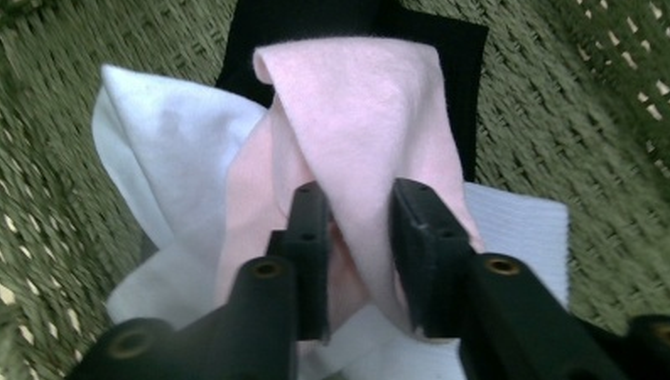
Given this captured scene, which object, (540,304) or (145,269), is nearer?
(540,304)

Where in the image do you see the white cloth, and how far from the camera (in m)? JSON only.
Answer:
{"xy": [152, 146], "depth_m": 0.141}

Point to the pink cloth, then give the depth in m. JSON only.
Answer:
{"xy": [368, 130], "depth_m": 0.098}

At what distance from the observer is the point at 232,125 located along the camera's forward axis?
147 millimetres

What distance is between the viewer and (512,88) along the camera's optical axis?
0.568 ft

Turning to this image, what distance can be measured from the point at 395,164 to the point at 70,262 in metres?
0.135

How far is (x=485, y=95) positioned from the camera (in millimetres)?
174

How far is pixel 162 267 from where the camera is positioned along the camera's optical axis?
0.145 m

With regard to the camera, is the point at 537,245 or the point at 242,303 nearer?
the point at 242,303

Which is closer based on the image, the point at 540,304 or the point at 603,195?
the point at 540,304

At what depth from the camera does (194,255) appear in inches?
5.73

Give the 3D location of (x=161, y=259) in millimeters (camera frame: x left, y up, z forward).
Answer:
(69, -28, 145)

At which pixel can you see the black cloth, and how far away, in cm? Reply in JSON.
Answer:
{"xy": [464, 63], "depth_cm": 17.0}

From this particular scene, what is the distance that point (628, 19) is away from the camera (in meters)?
0.153

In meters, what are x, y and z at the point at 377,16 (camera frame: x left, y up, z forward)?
(-0.019, 0.077, 0.163)

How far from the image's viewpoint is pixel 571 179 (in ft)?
0.557

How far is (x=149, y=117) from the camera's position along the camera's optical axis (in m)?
0.139

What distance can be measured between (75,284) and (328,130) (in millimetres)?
120

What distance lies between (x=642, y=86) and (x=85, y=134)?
0.836 feet

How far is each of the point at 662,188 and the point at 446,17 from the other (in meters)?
0.126
